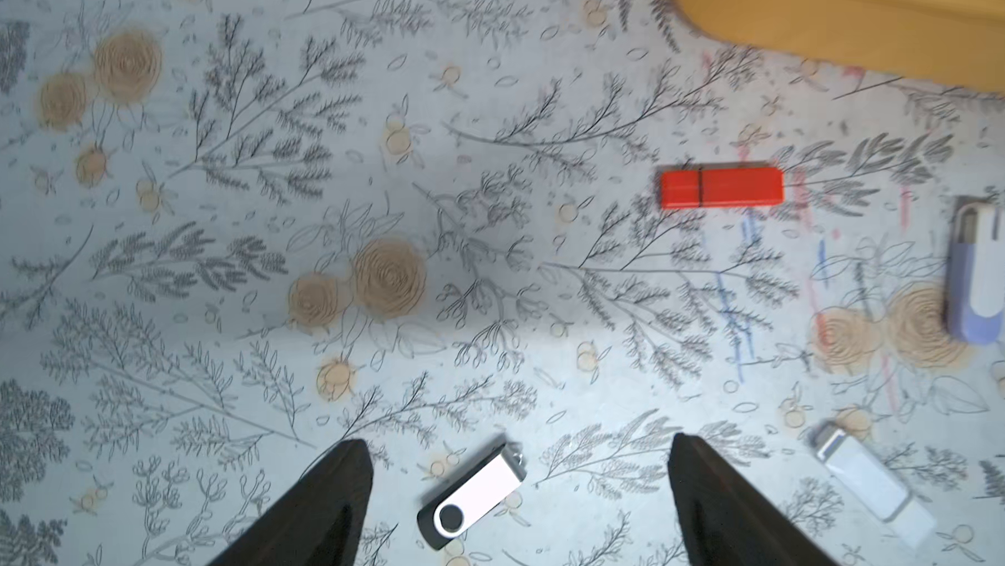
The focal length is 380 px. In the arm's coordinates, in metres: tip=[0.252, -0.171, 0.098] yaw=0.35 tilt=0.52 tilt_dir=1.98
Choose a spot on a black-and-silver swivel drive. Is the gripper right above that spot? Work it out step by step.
Black-and-silver swivel drive: at (473, 487)
Spot straight below the gripper: (519, 358)
Gap right in the picture ≈ -0.022 m
Gap up in the picture ≈ -0.055 m
Picture right, in the arm's axes = (cos(yaw), sin(yaw)) = (cos(0.35), sin(0.35)) = (0.939, 0.343)
Picture up, in the arm's axes = (-sin(yaw), cos(yaw)) = (-0.343, 0.939)
Move = gap right · picture right + gap up · picture up = -0.022 · (0.939, 0.343) + (-0.055) · (-0.343, 0.939) = (-0.002, -0.059) m
Target = tip + move = (0.252, -0.171) + (-0.002, -0.059) = (0.250, -0.230) m
Distance to move = √((-0.002)² + (-0.059)²) = 0.059 m
Lined up (within 0.02 m)? 0.059 ≥ 0.02, so no
